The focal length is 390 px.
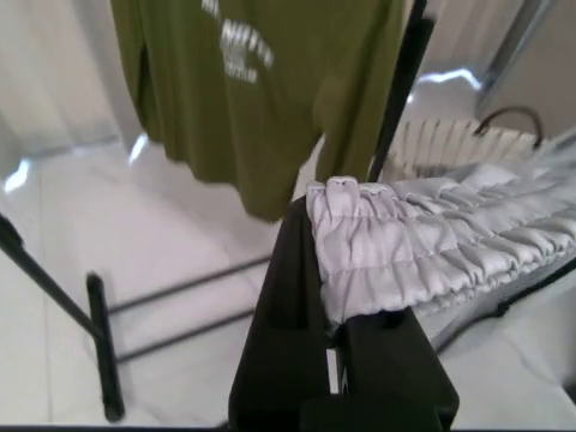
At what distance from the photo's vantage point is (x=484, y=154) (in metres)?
0.98

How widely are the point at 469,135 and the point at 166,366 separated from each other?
940 mm

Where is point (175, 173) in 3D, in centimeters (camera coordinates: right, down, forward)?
(-39.4, -14.9, 137.0)

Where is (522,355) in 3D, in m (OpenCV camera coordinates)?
(0.637, 0.380, 1.058)

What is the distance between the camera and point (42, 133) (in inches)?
52.25

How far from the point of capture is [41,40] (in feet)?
3.61

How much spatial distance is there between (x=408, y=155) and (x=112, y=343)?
2.956ft

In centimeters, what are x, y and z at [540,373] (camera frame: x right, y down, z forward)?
(66.9, 41.9, 103.1)

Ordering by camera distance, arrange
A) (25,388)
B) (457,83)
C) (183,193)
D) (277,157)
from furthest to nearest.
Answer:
1. (457,83)
2. (183,193)
3. (25,388)
4. (277,157)

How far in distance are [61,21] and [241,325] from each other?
98.6 centimetres

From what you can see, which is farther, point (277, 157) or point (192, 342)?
point (192, 342)

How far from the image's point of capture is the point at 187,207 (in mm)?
1291

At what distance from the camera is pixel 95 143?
1423 millimetres

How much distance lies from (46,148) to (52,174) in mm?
109

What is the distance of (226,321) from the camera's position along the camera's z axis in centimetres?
105.6

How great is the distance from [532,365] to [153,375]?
99.3cm

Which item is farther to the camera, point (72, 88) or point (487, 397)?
point (72, 88)

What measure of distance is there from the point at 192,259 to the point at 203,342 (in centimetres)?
25.9

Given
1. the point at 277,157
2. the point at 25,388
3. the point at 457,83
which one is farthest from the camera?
the point at 457,83

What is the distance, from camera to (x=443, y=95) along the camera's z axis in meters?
1.78

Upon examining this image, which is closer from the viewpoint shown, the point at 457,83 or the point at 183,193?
the point at 183,193

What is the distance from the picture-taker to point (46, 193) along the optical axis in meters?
1.29

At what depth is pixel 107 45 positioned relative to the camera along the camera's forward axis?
45.32 inches
